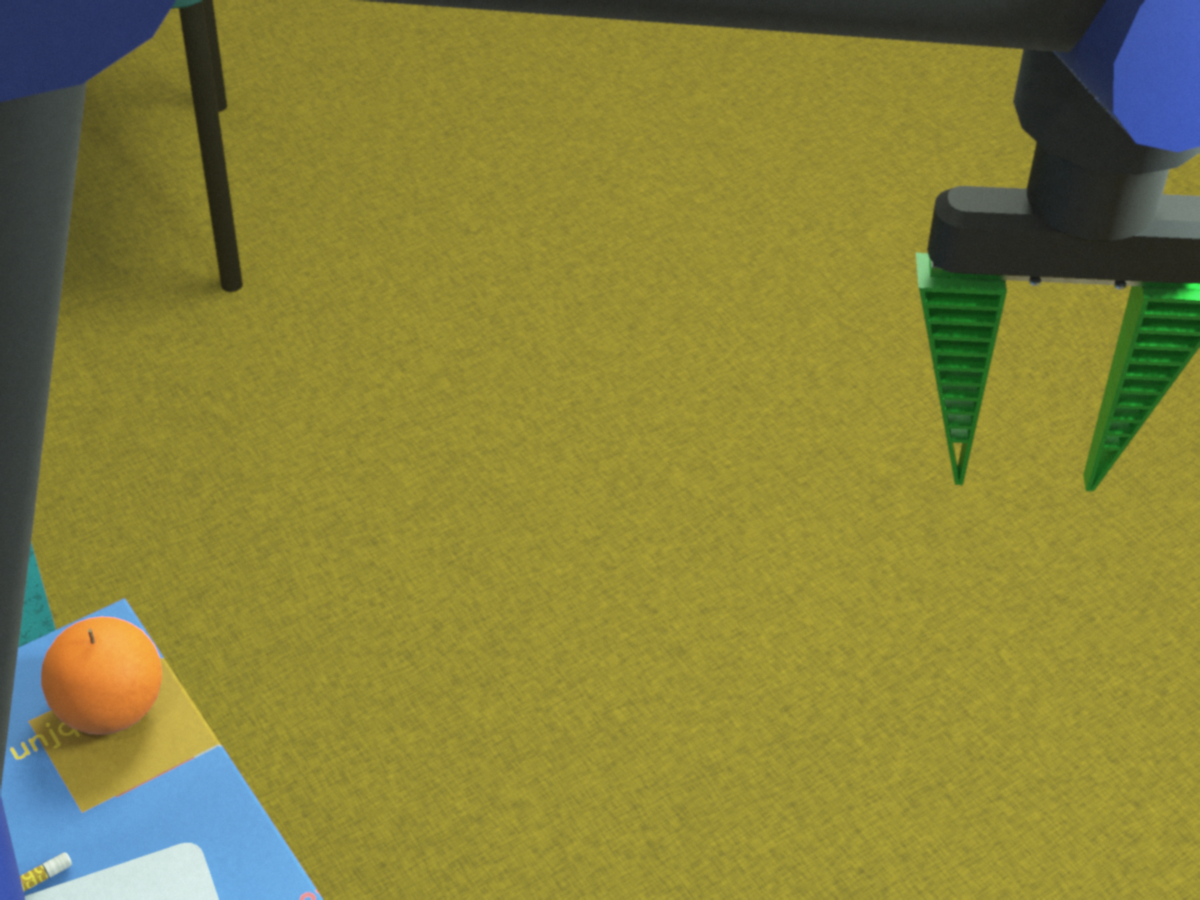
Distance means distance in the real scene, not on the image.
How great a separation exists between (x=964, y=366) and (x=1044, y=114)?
0.469 ft

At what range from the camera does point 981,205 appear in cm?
77.4

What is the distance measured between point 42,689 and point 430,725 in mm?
1050

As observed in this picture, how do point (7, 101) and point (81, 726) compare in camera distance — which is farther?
point (81, 726)

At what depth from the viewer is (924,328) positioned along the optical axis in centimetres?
250.8

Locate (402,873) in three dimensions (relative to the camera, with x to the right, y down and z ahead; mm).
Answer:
(-195, 419, 1948)

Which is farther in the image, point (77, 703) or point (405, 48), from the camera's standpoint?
point (405, 48)

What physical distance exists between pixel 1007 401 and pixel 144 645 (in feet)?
5.168

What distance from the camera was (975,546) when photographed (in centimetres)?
226.0

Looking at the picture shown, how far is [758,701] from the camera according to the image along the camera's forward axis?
2.102 meters

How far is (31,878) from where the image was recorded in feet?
3.245

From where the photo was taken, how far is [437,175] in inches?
105.98

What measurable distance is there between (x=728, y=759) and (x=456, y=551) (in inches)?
15.97

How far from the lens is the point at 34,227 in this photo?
552mm

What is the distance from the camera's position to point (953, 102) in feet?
9.305

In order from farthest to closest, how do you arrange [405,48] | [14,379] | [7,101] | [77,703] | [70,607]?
[405,48]
[70,607]
[77,703]
[14,379]
[7,101]

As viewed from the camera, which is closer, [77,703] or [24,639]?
[77,703]

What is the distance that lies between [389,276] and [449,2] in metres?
2.006

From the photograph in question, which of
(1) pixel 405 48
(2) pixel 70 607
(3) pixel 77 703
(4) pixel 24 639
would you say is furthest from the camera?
(1) pixel 405 48

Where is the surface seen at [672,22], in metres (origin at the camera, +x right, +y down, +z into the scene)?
(0.022, -0.130, 0.597)

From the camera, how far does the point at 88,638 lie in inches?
40.61

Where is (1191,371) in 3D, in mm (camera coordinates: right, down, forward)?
(741, -98, 2467)

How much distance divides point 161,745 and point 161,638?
3.642 feet
